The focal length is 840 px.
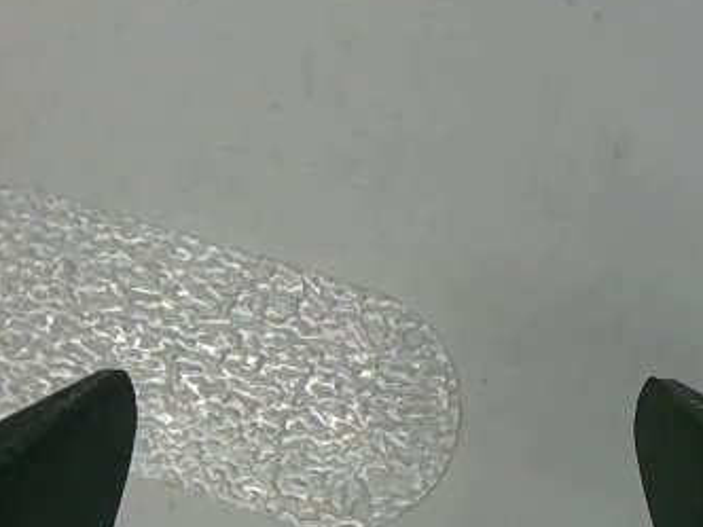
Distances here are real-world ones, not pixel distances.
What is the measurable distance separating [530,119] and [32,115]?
263 millimetres

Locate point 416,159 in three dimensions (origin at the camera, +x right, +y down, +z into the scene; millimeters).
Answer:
(34, -53, 431)

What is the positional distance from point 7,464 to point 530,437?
0.317 metres

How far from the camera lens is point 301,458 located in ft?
1.288

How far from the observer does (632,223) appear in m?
0.414

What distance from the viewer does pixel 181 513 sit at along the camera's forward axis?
39.0cm

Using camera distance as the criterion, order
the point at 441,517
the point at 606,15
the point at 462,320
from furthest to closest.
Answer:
the point at 606,15
the point at 462,320
the point at 441,517

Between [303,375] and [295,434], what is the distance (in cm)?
2.9

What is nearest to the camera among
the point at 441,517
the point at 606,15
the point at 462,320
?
the point at 441,517

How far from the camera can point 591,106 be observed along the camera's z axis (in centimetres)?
43.3

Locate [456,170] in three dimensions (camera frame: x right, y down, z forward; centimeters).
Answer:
(5.4, -4.8, 42.8)

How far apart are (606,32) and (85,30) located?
11.11 inches

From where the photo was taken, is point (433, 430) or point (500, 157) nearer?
point (433, 430)

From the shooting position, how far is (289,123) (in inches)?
17.40

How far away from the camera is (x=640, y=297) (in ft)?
1.321

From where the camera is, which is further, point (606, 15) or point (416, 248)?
point (606, 15)

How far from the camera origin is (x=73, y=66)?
459mm

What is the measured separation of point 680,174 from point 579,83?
0.071 m

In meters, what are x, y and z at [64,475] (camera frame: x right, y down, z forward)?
(-0.041, 0.030, 0.120)

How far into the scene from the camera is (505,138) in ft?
1.414

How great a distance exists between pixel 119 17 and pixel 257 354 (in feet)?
0.670

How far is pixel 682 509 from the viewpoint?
0.122 meters
